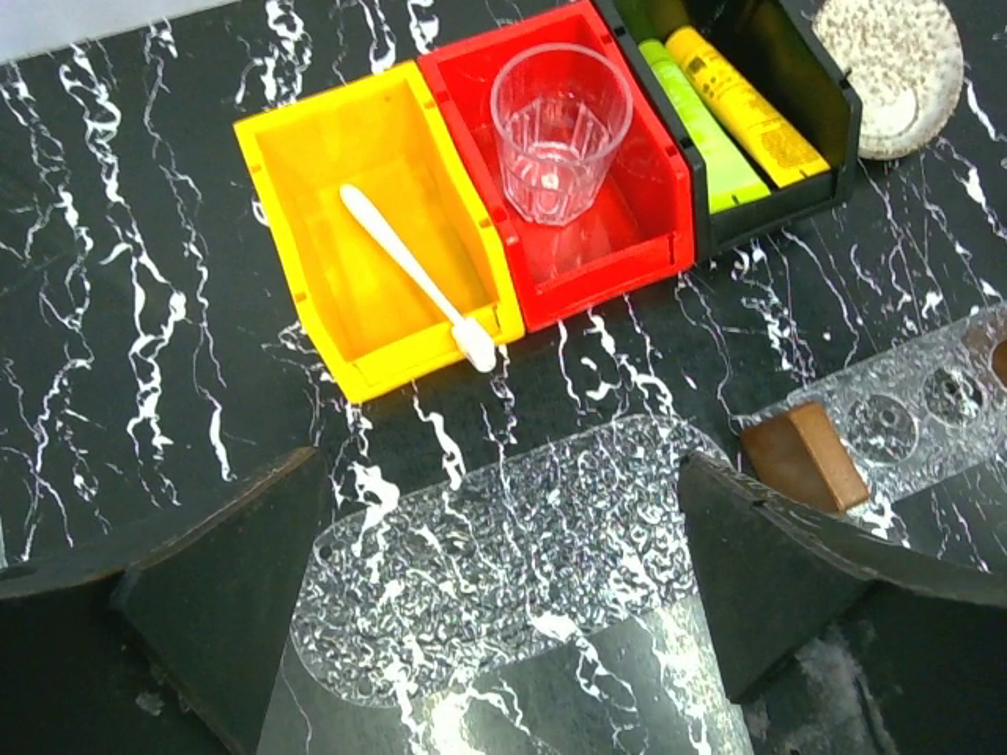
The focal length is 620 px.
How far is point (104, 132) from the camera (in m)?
0.459
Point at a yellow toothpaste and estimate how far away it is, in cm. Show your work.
Location: (789, 158)
Endpoints: (725, 127), (758, 93)
Apparent span = sqrt((758 - 725)^2 + (127 - 93)^2) = 47 px
True span ≈ 3.3 cm
Depth = focal length * true span / apparent span = 620 * 3.3 / 47 = 43.5 cm
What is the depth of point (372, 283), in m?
0.428
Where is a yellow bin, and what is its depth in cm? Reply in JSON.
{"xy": [372, 134], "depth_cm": 41.8}
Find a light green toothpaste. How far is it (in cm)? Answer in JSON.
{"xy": [735, 184], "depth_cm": 39.8}
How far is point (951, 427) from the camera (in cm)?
34.3
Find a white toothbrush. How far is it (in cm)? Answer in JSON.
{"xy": [469, 334], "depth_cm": 36.2}
